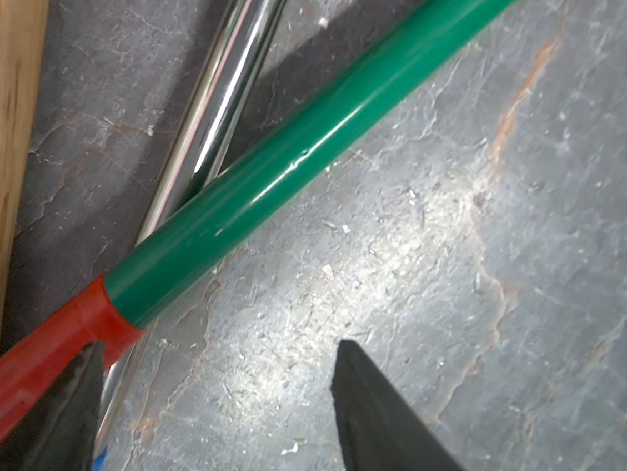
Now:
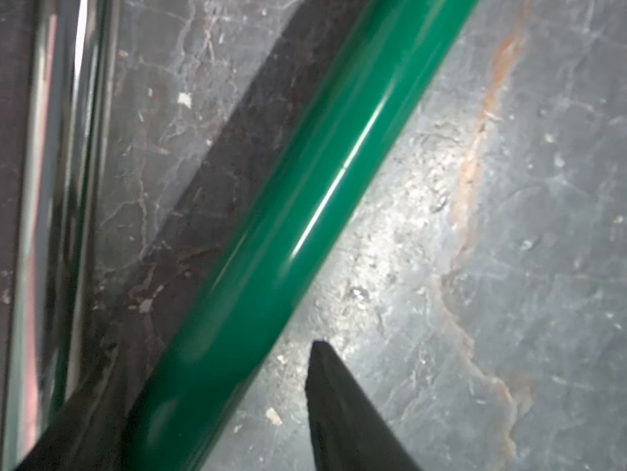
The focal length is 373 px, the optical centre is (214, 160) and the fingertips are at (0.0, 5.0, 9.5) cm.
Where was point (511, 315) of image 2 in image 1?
[515, 234]
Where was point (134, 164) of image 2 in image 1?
[275, 58]
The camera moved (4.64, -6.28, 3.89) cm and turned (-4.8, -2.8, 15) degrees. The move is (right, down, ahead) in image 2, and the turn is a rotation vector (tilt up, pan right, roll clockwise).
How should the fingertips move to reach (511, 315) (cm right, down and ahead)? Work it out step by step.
Match in image 1: (515, 234)
Lens distortion: small
Corrected for the turn = (515, 234) rotated by (4.8, 2.8, -15) degrees = (550, 119)
Parallax in y = 119 - 315 = -196 px
Pixels from centre = 119 - 160 = -41 px
Depth = (focal length · move down - pixels from centre · move ahead) / parallax = (373 · (-6.28) - (-41) · 3.89) / (-196) = (-2342.44 - (-159.49)) / (-196) = -2182.95 / (-196) = 11.1 cm
Right of the camera ≈ 8.8 cm
Down from the camera ≈ 4.3 cm
From the fingertips = (right, down, depth) - fingertips = (8.8, 4.3, 11.1) - (0.0, 5.0, 9.5) = (8.8, -0.7, 1.6) cm
Between the fingers? no
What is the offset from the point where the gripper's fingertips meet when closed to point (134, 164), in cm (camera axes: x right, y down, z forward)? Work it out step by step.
Match in image 1: (275, 58)
Lens distortion: small
Corrected for the turn = (275, 58) rotated by (4.8, 2.8, -15) degrees = (262, 8)
Parallax in y = 8 - 164 = -156 px
Pixels from centre = 8 - 160 = -152 px
Depth = (focal length · move down - pixels from centre · move ahead) / parallax = (373 · (-6.28) - (-152) · 3.89) / (-156) = (-2342.44 - (-591.28)) / (-156) = -1751.16 / (-156) = 11.2 cm
Right of the camera = (x - centre x) · depth / focal length = (134 - 214) · 11.2 / 373 = -2.4 cm
Down from the camera = (y - centre y) · depth / focal length = (164 - 160) · 11.2 / 373 = 0.1 cm
From the fingertips = (right, down, depth) - fingertips = (-2.4, 0.1, 11.2) - (0.0, 5.0, 9.5) = (-2.4, -4.9, 1.7) cm
Between the fingers? no
